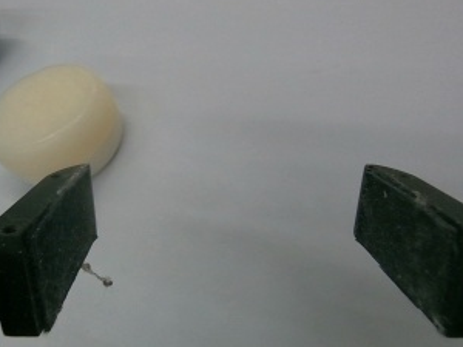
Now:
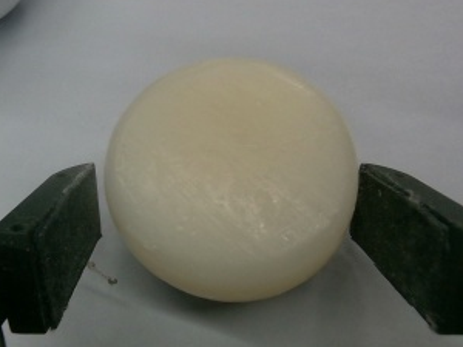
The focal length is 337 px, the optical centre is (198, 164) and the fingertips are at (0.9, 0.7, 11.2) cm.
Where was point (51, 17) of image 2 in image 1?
[7, 66]
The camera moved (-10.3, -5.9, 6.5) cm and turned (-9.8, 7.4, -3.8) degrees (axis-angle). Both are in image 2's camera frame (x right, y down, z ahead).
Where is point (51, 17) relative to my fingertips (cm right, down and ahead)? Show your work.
Match in image 1: (7, 66)
Lens distortion: small
Without the rotation = (7, 66) rotated by (9.8, -7.4, 3.8) degrees = (-63, -30)
Disparity in x = -63 − 51 = -114 px
Pixels from centre = -63 − 198 = -261 px
Depth = (focal length × move right − pixels from centre × move ahead) / disparity = (337 × (-10.3) − (-261) × 6.5) / (-114) = (-3471.1 − (-1696.5)) / (-114) = -1774.6 / (-114) = 15.6 cm
Right of the camera = (x − centre x) × depth / focal length = (51 − 198) × 15.6 / 337 = -6.8 cm
Down from the camera = (y − centre y) × depth / focal length = (17 − 164) × 15.6 / 337 = -6.8 cm
From the fingertips = (right, down, depth) − fingertips = (-6.8, -6.8, 15.6) − (0.9, 0.7, 11.2) = (-7.7, -7.5, 4.4) cm
Between the fingers? no
